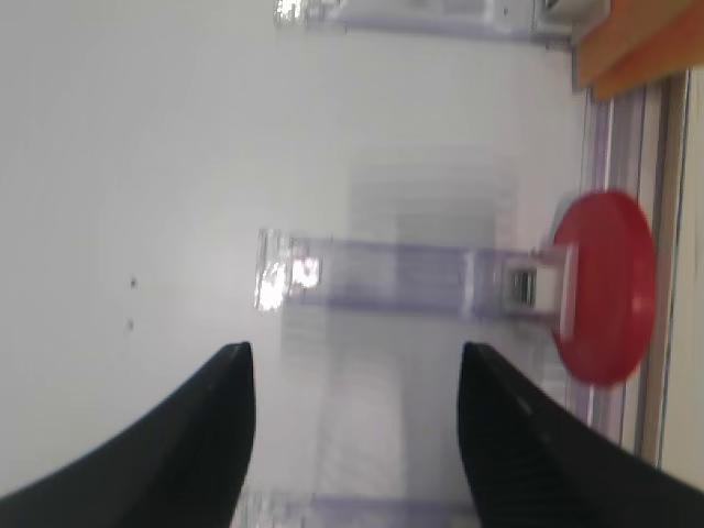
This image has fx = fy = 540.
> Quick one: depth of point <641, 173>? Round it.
about 11 inches
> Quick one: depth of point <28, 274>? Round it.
about 11 inches
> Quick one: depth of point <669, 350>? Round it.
about 11 inches
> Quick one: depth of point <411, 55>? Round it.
about 11 inches
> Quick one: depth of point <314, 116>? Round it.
about 11 inches
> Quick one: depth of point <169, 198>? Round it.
about 11 inches
